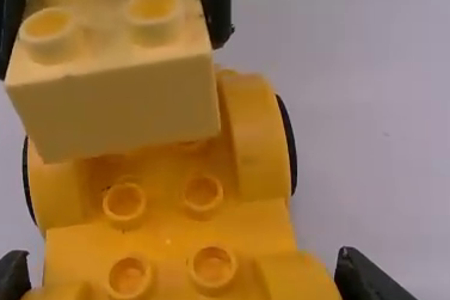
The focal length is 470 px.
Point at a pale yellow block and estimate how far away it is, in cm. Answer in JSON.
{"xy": [129, 106], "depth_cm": 7.8}
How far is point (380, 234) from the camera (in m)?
0.113
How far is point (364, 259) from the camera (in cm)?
8.8
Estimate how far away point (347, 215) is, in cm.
11.7
